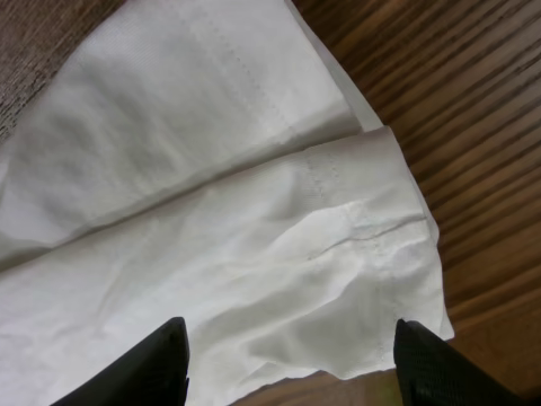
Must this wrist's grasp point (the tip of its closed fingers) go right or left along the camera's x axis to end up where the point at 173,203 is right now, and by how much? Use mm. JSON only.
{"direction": "left", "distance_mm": 46}

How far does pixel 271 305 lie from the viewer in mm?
169

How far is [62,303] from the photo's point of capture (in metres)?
0.183

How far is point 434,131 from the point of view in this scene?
125mm

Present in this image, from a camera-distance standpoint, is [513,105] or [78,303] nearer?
[513,105]

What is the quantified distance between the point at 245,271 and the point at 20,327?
126 mm

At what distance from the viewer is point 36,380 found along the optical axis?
0.722ft

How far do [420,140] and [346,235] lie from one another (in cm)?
4.6

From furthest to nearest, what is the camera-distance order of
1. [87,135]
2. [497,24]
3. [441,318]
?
[441,318] → [87,135] → [497,24]

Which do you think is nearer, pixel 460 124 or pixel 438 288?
pixel 460 124

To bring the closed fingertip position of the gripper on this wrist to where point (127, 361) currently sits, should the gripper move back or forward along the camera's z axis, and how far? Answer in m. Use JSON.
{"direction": "back", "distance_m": 0.024}

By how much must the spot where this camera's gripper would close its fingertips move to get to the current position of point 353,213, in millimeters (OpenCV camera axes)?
(24, -31, 43)

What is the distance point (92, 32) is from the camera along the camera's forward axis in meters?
0.120

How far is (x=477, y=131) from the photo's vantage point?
0.123 metres

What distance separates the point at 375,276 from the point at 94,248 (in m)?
0.122

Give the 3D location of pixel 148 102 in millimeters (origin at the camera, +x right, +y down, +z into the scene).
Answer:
(-41, -34, 128)

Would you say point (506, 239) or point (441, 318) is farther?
point (441, 318)

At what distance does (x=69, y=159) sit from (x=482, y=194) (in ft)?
0.520

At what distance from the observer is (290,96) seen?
121mm

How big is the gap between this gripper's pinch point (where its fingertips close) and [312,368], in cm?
9.6

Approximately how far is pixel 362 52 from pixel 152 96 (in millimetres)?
71

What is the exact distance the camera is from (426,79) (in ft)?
0.381

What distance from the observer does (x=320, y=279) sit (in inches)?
6.21

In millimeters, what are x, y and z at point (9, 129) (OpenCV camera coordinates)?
(-97, -27, 143)

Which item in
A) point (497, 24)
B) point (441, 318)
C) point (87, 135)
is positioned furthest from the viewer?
point (441, 318)

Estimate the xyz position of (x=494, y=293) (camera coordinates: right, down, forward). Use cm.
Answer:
(10.4, 4.2, 16.2)

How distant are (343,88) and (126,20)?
7.1 cm
